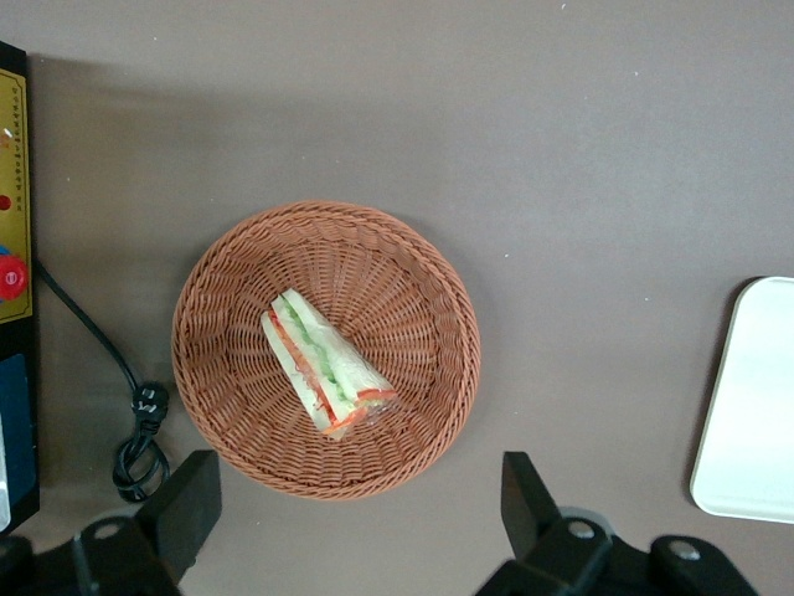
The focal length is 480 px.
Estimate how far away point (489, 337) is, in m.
0.50
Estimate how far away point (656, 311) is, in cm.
49.0
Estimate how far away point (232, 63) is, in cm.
45.6
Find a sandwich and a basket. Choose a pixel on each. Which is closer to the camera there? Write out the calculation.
Sandwich: at (325, 365), depth: about 41.1 cm
Basket: at (426, 283), depth: about 46.3 cm
Depths: 41.1 < 46.3
Closer to the camera: sandwich
